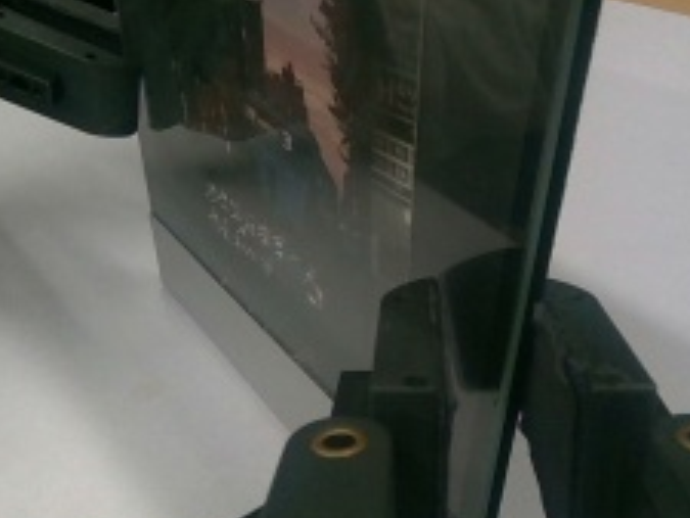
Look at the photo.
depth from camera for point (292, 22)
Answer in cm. 11.6cm.
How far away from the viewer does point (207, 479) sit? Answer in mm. 172mm.
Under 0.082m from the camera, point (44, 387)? No.
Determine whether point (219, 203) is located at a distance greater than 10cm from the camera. Yes.
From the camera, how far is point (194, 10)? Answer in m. 0.167m.
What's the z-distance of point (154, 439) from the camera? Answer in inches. 7.3in.
